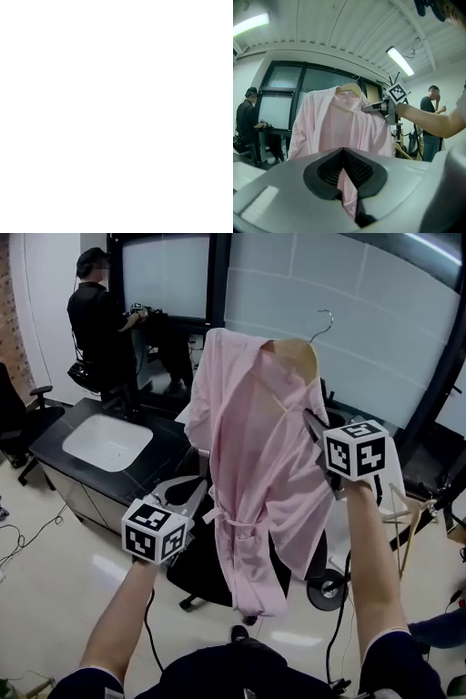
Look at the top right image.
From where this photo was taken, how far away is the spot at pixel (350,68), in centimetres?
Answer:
165.4 centimetres
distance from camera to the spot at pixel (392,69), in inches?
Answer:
72.2 inches
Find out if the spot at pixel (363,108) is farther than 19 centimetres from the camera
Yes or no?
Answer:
yes
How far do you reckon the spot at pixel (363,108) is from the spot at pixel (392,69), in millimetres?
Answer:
2555 millimetres
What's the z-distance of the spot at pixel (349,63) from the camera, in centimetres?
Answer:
149.6 centimetres
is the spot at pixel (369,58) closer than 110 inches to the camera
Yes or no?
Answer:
yes
